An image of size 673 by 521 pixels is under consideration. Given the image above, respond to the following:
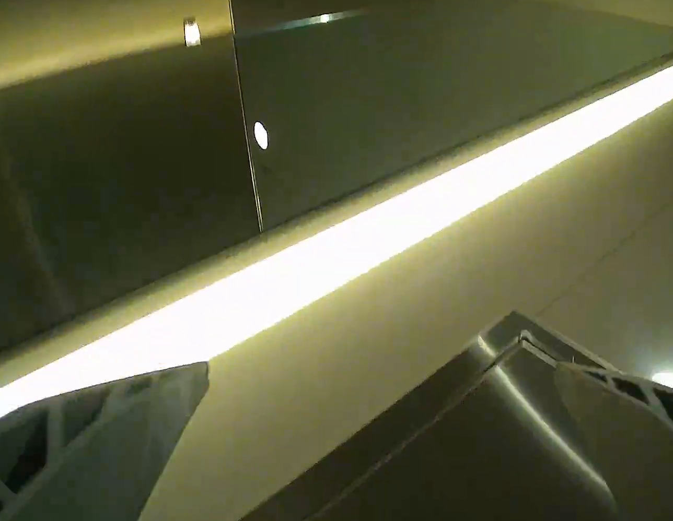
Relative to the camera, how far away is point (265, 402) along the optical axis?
34.8cm

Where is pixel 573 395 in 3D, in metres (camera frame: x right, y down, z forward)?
(0.049, 0.029, 0.102)

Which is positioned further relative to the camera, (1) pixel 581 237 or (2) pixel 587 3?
(2) pixel 587 3

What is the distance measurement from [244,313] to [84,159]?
10.49 inches

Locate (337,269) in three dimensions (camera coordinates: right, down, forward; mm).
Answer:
(0, 8, 453)

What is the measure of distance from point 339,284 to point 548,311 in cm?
17.6

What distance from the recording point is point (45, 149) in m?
0.554

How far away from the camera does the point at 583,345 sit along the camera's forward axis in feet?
1.208

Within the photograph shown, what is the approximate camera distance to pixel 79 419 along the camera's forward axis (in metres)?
0.084

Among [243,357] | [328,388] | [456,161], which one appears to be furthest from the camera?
[456,161]

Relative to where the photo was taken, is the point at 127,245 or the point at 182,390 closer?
the point at 182,390

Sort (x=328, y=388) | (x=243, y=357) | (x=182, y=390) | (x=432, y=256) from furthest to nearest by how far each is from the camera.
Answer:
(x=432, y=256) → (x=243, y=357) → (x=328, y=388) → (x=182, y=390)

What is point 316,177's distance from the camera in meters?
0.472

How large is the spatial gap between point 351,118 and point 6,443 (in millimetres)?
547

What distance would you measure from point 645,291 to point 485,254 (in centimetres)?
14.3

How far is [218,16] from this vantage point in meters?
1.044

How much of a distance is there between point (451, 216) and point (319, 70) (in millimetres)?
352

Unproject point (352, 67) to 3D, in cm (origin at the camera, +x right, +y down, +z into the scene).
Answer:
(2.0, -29.1, 74.8)

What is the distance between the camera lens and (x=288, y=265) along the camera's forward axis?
432 millimetres

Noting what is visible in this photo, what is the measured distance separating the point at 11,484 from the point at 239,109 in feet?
1.951

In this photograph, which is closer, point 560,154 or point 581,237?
point 581,237

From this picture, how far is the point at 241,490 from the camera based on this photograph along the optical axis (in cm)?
29.8

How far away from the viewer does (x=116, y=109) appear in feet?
2.111
